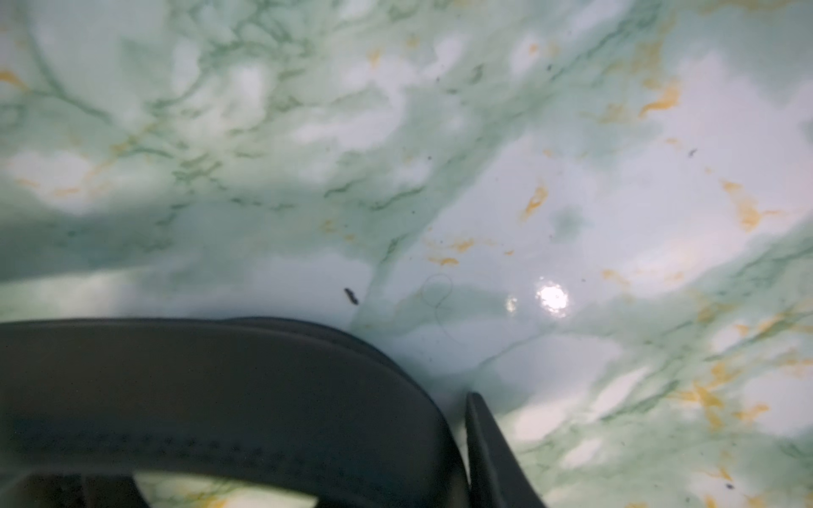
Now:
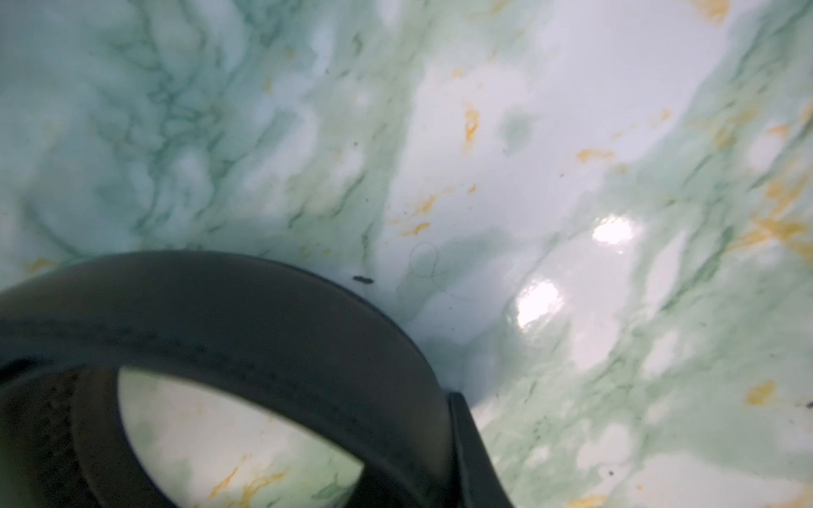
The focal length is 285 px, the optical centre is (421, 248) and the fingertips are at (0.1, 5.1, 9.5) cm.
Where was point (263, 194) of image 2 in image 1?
[314, 151]
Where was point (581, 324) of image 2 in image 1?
[536, 403]
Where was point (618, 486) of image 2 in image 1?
out of view
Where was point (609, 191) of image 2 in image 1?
[611, 312]
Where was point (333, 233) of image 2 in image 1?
[365, 223]
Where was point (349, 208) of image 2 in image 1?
[392, 210]
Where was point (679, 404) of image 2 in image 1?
[575, 495]
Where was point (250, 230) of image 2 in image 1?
[283, 176]
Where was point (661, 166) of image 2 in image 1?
[655, 312]
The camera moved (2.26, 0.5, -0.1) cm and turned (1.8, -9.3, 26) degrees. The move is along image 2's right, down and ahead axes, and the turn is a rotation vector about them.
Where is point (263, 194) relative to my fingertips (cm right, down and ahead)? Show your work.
Match in image 1: (314, 151)
Lens distortion: small
With the camera's turn undone = (314, 151) rotated by (-1.8, 9.3, -26) degrees = (336, 209)
Disparity in x = 336 − 263 = 73 px
Pixels from centre = 336 − 421 = -85 px
Depth = (focal length × move right − pixels from centre × move ahead) ÷ disparity = (285 × 2.26 − (-85) × (-0.1)) ÷ 73 = (644.1 − 8.5) ÷ 73 = 635.6 ÷ 73 = 8.7 cm
Right of the camera ≈ -4.9 cm
Down from the camera ≈ -1.5 cm
Offset = (right, down, depth) − fingertips = (-4.9, -1.5, 8.7) − (0.1, 5.1, 9.5) = (-5.0, -6.6, -0.8) cm
If I closed now, would that point be between the fingertips? no
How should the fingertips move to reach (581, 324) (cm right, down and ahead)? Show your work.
Match in image 1: (536, 403)
Lens distortion: small
With the camera's turn undone = (536, 403) rotated by (-1.8, 9.3, -26) degrees = (663, 346)
Disparity in x = 663 − 581 = 82 px
Pixels from centre = 663 − 421 = 242 px
Depth = (focal length × move right − pixels from centre × move ahead) ÷ disparity = (285 × 2.26 − 242 × (-0.1)) ÷ 82 = (644.1 − (-24.2)) ÷ 82 = 668.3 ÷ 82 = 8.1 cm
Right of the camera ≈ 4.5 cm
Down from the camera ≈ 2.0 cm
Offset = (right, down, depth) − fingertips = (4.5, 2.0, 8.1) − (0.1, 5.1, 9.5) = (4.4, -3.1, -1.4) cm
If I closed now, would that point be between the fingertips? no
